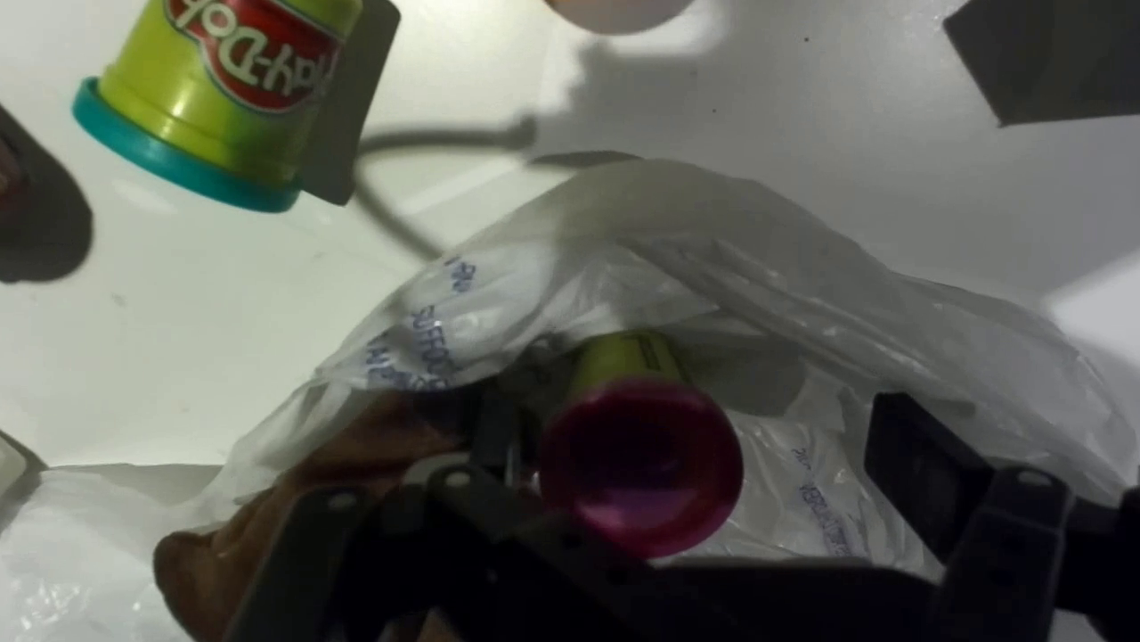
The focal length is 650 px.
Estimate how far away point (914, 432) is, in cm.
13.8
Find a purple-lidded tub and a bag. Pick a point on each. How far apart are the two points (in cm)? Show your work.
Purple-lidded tub: pixel (641, 456), depth ≈ 16.6 cm
Bag: pixel (783, 241), depth ≈ 15.1 cm
Gap in the image plane ≈ 6.1 cm
Depth gap = 16.6 − 15.1 = 1.5 cm
Total distance = √(gap in the image plane² + depth gap²) = √(6.1² + 1.5²) = 6.3 cm
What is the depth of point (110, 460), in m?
0.23
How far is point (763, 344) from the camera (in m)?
0.19
